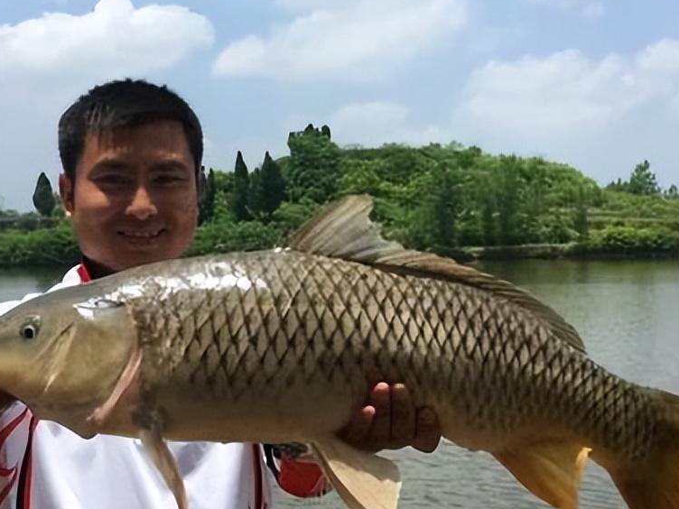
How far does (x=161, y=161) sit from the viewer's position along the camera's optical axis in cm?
227

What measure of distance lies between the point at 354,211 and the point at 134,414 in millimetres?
547

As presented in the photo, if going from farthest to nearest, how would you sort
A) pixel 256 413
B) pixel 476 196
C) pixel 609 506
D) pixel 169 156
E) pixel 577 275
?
pixel 476 196 > pixel 577 275 > pixel 609 506 > pixel 169 156 > pixel 256 413

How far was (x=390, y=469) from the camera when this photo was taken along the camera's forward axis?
174cm

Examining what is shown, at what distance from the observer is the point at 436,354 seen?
181 cm

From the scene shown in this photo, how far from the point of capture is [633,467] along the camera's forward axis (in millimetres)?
2031

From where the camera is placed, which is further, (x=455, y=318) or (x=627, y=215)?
(x=627, y=215)

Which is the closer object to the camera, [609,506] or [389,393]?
[389,393]

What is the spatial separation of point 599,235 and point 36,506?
58665 mm

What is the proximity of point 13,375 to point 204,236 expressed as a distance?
29.2 m

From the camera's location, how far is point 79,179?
232 cm

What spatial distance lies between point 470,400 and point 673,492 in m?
0.51

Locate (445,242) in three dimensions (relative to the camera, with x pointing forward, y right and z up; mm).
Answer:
(60177, 6328, 728)

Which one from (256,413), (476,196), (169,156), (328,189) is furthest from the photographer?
(328,189)

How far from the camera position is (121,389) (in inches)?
62.3

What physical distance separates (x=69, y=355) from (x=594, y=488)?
9.82 m

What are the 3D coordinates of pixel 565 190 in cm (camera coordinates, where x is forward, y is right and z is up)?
(7335, 1637, 461)

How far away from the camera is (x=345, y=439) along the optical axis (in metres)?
1.75

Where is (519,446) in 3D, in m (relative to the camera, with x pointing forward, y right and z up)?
(1.93, 0.34, -0.37)

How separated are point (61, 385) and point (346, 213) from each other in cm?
60

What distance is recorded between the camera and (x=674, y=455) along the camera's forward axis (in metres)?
2.03

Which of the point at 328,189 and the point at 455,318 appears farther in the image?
the point at 328,189

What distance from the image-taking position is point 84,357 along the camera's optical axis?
1.59 metres
